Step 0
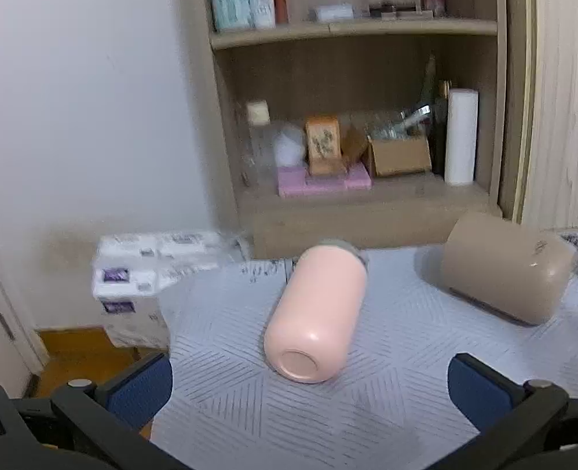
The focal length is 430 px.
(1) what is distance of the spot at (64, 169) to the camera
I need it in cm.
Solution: 104.2 centimetres
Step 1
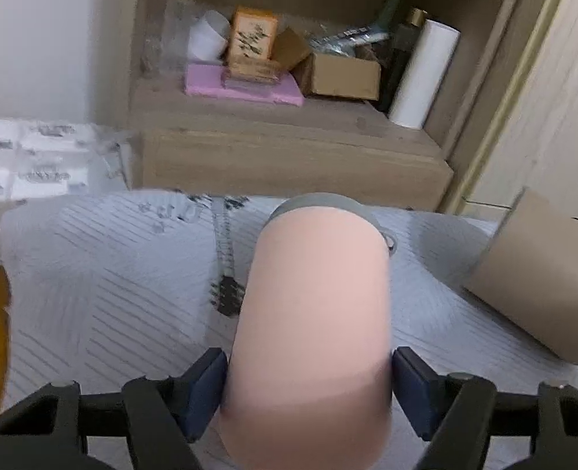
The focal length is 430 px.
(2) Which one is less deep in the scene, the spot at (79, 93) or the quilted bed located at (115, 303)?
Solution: the quilted bed located at (115, 303)
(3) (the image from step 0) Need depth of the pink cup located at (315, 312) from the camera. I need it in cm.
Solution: 29.4 centimetres
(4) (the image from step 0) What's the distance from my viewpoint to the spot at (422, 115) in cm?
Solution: 85.2 centimetres
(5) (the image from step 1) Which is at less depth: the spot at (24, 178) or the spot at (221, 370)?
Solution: the spot at (221, 370)
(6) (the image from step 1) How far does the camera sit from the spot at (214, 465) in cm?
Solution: 14.1 centimetres
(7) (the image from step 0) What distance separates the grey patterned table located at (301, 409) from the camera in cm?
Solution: 28.3 centimetres
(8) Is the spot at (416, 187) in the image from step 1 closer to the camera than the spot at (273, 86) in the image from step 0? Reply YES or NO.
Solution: YES
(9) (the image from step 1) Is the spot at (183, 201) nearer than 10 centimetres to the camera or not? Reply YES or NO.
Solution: NO
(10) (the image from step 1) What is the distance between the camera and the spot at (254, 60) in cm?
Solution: 63.2 centimetres
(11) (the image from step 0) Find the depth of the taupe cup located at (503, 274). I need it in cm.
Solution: 31.1 centimetres
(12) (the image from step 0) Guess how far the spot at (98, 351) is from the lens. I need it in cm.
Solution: 133.8 centimetres
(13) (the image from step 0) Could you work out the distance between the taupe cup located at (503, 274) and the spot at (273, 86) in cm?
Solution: 70.6 centimetres
